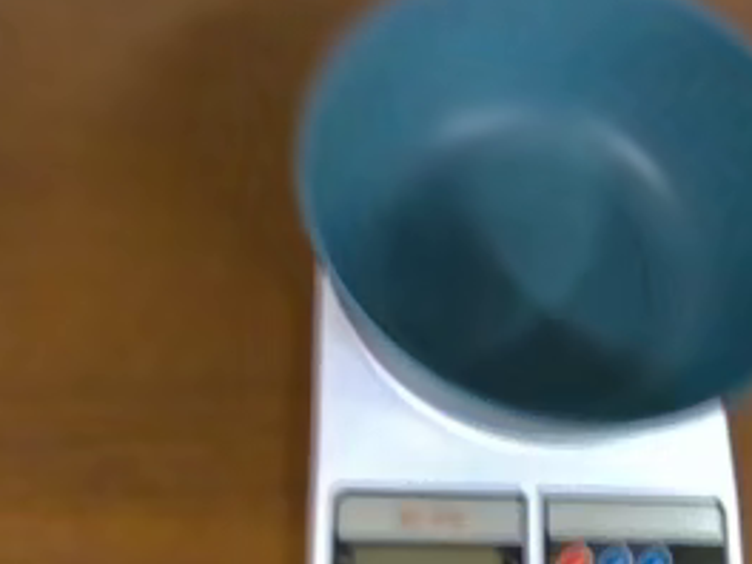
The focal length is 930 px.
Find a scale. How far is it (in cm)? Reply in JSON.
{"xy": [525, 559], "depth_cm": 32.2}
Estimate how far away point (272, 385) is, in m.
0.355
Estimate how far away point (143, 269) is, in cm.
36.7
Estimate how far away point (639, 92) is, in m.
0.337
